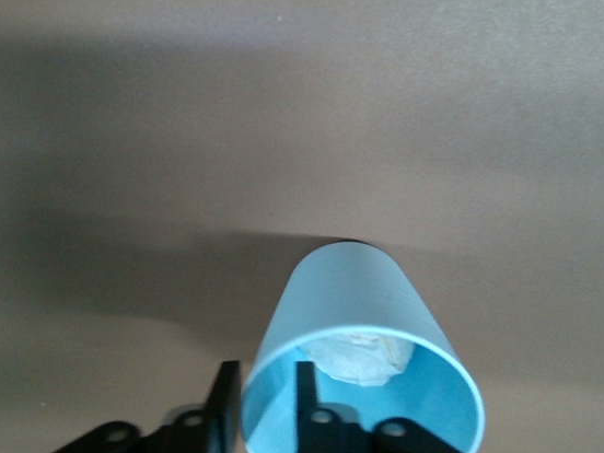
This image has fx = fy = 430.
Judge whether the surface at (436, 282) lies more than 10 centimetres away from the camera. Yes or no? yes
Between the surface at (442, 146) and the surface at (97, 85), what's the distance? 14.7 centimetres
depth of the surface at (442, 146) 17.9 centimetres
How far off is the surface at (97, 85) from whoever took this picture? 17.6 centimetres
